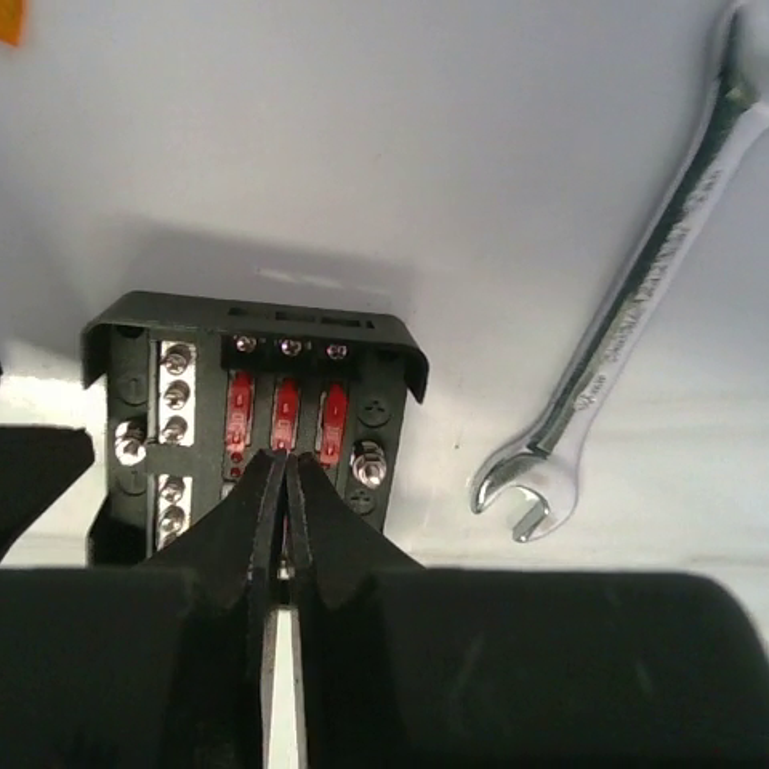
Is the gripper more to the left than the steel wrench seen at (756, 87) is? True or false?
true
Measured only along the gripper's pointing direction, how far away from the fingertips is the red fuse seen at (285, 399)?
Looks like 2.2 cm.
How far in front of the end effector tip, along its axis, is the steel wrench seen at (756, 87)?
Estimated 8.0 cm.
